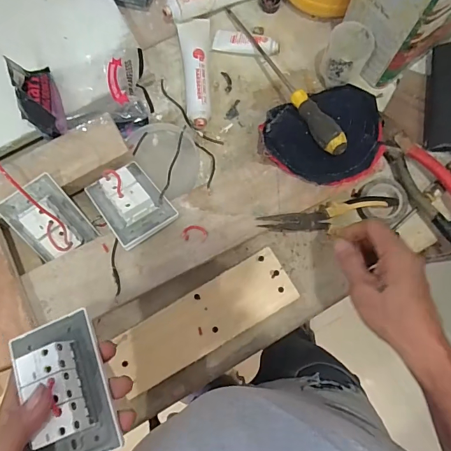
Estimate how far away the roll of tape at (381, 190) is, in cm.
53.7
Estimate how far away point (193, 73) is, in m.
0.557
